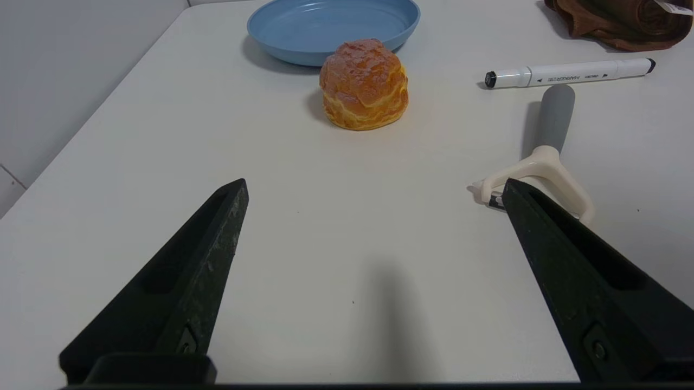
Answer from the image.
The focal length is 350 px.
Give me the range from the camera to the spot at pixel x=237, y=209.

112 millimeters

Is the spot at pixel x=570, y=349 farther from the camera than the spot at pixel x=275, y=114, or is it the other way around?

the spot at pixel x=275, y=114

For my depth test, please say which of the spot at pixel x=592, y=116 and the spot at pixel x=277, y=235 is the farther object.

the spot at pixel x=592, y=116

